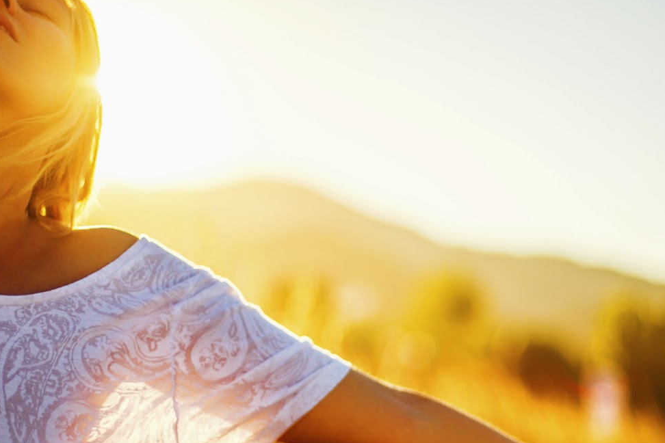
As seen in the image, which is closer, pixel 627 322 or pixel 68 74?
pixel 68 74

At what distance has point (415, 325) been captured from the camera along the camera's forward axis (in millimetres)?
34229

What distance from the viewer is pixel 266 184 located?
73.2 meters

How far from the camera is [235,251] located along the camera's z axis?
311cm

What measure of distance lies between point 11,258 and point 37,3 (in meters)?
0.64

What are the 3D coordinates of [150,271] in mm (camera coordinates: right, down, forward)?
(-378, 107, 1242)

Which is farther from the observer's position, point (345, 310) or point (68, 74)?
point (345, 310)

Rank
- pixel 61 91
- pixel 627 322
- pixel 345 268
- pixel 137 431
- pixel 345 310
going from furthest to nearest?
pixel 345 268, pixel 627 322, pixel 345 310, pixel 61 91, pixel 137 431

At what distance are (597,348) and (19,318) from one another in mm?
26062

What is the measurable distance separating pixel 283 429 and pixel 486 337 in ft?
80.0

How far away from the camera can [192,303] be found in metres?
1.20

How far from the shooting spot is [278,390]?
117 cm

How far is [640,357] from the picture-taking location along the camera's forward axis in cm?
2206

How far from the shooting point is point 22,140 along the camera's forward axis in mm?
1416

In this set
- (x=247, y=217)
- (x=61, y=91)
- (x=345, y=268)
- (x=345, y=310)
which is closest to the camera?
(x=61, y=91)

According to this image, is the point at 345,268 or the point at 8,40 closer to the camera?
the point at 8,40

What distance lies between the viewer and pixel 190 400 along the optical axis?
3.88 ft

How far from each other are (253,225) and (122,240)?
2524mm

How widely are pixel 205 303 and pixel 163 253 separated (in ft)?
0.53

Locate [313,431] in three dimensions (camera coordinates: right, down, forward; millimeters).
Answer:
(-38, 429, 1190)

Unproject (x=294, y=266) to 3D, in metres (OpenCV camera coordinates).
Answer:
(-0.29, 0.36, 4.62)

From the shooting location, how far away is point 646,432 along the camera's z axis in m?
6.31

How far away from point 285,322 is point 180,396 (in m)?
2.08
